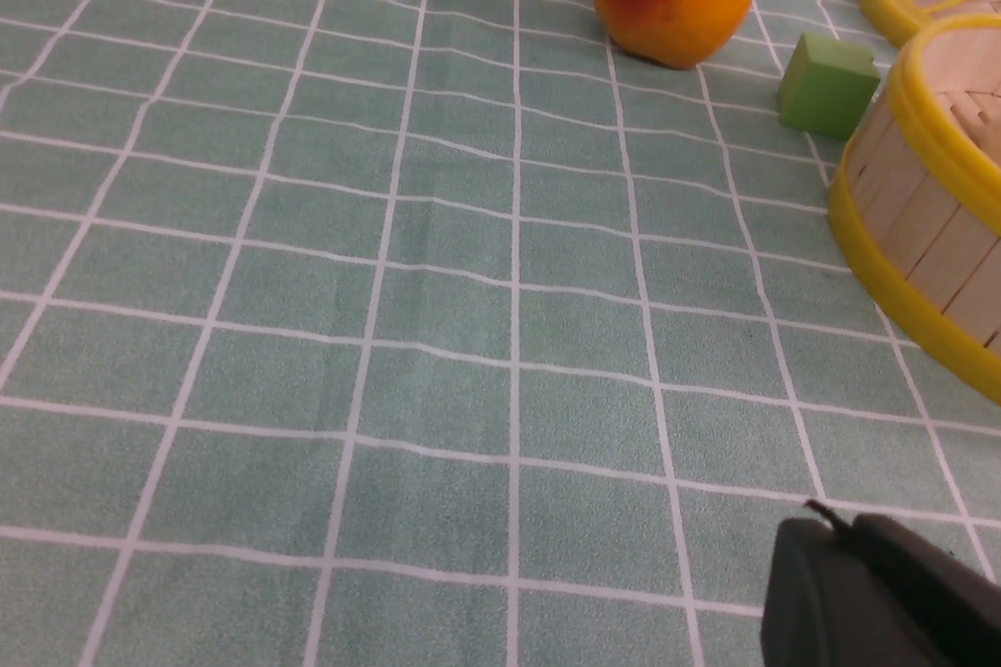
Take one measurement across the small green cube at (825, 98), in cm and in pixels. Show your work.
True span ~ 4.4 cm
Edges: (817, 134), (840, 40)
Span in pixels = sqrt((840 - 817)**2 + (134 - 40)**2) = 97 px
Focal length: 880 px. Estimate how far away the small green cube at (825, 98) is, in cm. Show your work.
Distance from the camera = focal length * true span / span in pixels = 880 * 4.4 / 97 = 39.9 cm
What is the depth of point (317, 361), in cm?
27.2
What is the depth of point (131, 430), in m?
0.242
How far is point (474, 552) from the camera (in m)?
0.235
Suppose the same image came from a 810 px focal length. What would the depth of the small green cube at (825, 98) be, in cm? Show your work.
Distance from the camera = focal length * true span / span in pixels = 810 * 4.4 / 97 = 36.7 cm
